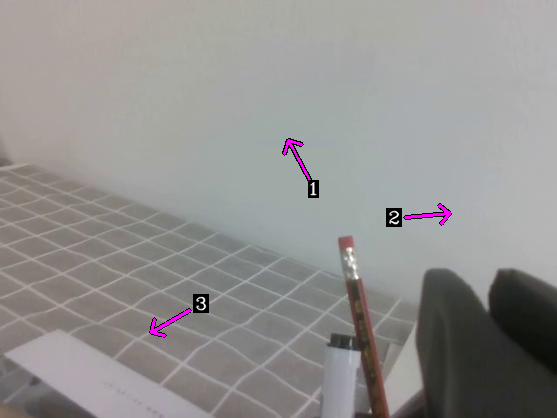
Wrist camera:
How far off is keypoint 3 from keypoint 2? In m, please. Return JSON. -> {"answer_m": 0.298}
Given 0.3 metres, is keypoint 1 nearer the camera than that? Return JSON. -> {"answer": false}
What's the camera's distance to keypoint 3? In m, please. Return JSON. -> {"answer_m": 0.451}
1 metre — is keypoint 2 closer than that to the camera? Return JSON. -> {"answer": true}
